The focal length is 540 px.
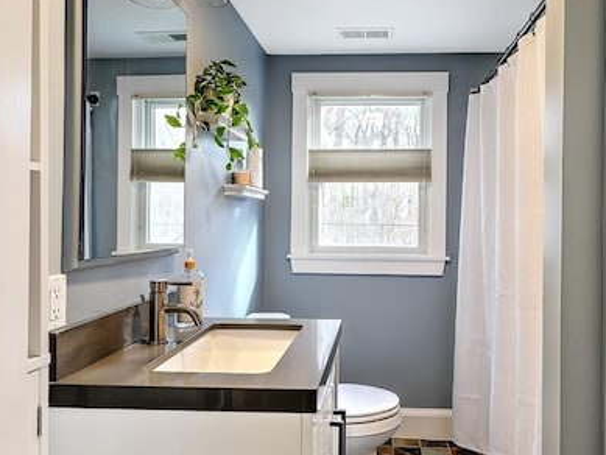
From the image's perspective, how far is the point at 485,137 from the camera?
270cm

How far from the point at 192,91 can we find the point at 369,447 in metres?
1.63

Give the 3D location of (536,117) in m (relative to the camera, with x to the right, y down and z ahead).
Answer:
(0.84, -0.40, 1.86)

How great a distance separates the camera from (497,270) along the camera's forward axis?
233 cm

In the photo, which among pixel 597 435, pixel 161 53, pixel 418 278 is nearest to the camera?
pixel 597 435

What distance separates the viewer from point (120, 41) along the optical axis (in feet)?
5.09

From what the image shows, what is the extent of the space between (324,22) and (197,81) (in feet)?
2.97

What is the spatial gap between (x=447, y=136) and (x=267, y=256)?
132cm

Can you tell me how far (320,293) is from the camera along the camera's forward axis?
3311 millimetres

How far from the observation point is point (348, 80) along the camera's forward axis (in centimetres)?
325

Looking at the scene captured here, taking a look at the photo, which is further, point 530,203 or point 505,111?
point 505,111

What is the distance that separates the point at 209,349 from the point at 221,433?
0.69 metres

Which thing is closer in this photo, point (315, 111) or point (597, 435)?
point (597, 435)

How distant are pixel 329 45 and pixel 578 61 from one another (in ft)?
7.52

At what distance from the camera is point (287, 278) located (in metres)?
3.34

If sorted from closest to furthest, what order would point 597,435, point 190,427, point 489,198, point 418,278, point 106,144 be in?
point 597,435
point 190,427
point 106,144
point 489,198
point 418,278

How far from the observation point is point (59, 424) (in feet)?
4.09

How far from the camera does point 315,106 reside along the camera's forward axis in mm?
3349

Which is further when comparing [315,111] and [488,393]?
[315,111]

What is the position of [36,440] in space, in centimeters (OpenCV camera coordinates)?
(-54, 43, 118)

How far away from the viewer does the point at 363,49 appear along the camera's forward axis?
3131 millimetres

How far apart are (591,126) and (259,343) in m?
1.32

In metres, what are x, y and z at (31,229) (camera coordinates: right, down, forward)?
(-0.53, 0.00, 1.13)
